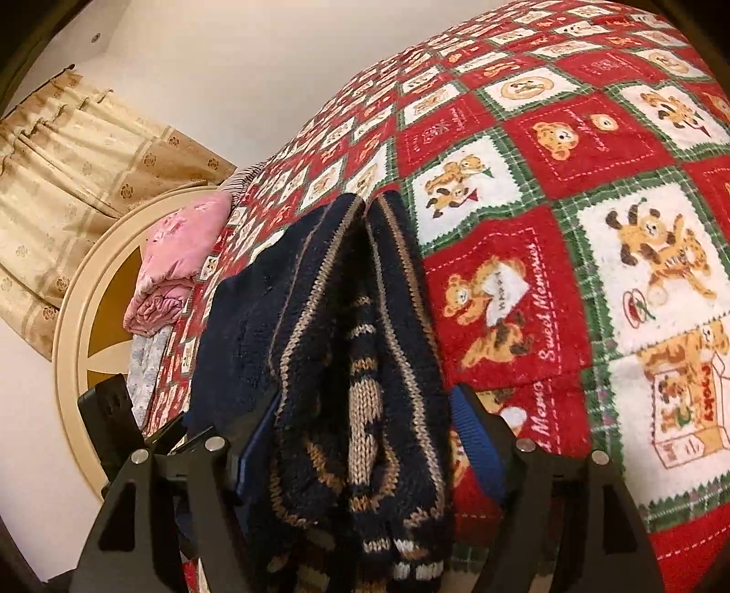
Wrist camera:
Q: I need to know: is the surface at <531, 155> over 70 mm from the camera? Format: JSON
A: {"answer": true}
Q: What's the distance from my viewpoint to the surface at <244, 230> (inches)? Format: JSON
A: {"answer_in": 23.2}
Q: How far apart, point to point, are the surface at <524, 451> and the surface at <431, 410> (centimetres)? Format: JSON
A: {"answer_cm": 4.6}
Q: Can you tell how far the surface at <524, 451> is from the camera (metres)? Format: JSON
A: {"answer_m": 0.065}
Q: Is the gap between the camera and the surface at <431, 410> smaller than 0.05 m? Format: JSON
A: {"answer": false}
